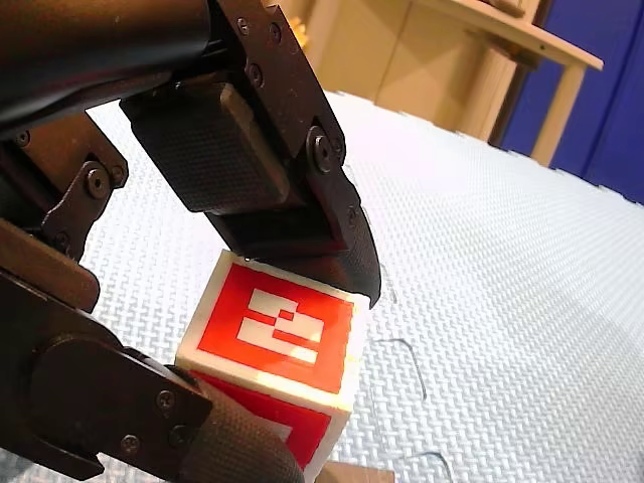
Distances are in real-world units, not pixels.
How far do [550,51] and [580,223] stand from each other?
128.3 cm

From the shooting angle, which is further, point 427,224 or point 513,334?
point 427,224

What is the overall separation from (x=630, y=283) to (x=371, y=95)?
199.5 cm

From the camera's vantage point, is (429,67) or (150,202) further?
(429,67)

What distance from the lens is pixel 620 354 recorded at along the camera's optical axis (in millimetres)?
279

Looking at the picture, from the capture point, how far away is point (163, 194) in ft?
0.922

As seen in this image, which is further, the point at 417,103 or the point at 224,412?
the point at 417,103

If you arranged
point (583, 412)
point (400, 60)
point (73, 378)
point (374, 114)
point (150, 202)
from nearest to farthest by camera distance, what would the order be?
point (73, 378)
point (583, 412)
point (150, 202)
point (374, 114)
point (400, 60)

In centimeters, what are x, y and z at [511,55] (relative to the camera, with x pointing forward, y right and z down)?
(170.0, 62.5, -59.5)

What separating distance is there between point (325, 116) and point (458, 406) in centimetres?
11.9

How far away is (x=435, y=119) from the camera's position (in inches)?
90.71

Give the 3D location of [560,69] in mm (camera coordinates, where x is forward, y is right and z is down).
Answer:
(2214, 1018, -744)

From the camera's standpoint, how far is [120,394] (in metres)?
0.087

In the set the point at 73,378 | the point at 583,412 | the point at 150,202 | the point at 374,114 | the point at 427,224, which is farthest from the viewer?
the point at 374,114

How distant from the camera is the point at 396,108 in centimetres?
228.5

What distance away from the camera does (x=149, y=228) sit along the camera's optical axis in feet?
0.829

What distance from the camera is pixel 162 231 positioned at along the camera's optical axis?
0.830ft

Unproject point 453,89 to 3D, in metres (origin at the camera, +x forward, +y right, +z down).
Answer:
(2.250, 0.585, -0.636)

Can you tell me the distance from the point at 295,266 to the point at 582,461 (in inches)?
5.11

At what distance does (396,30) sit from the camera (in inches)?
84.72

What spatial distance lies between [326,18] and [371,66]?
2.487 feet

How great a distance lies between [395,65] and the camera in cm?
221.4

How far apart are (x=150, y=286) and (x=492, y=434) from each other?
0.120 metres
